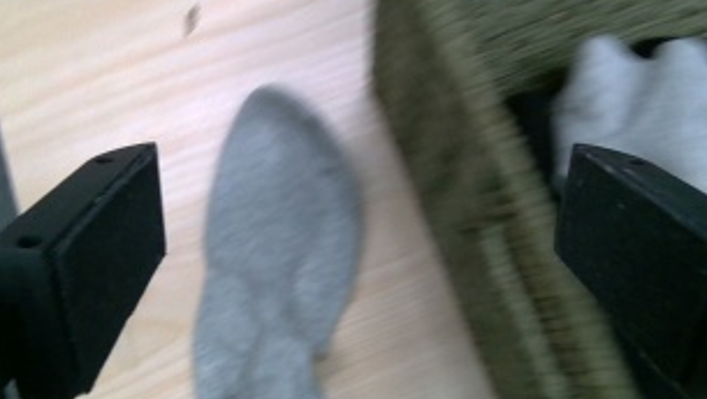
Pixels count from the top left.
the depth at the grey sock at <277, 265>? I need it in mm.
232
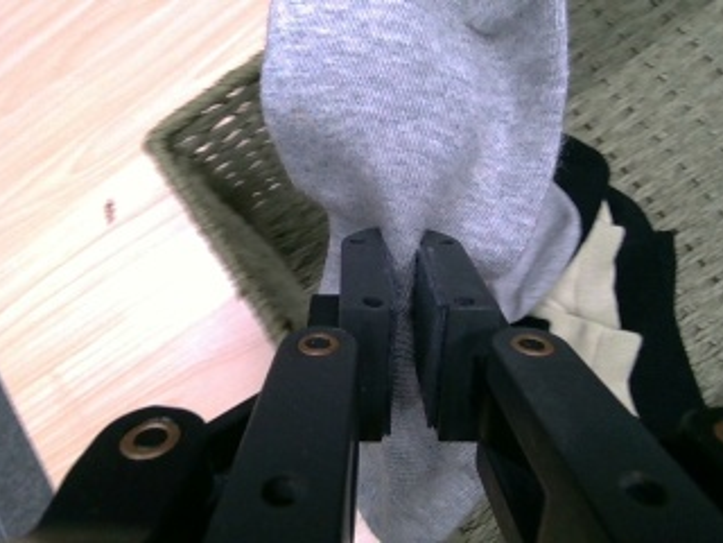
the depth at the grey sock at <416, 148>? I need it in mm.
105
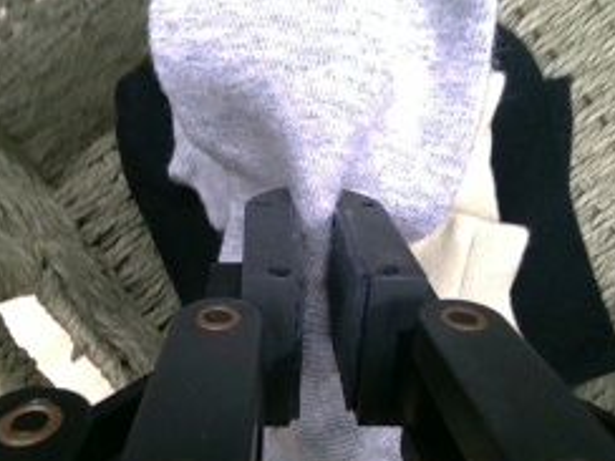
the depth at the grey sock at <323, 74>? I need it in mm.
105
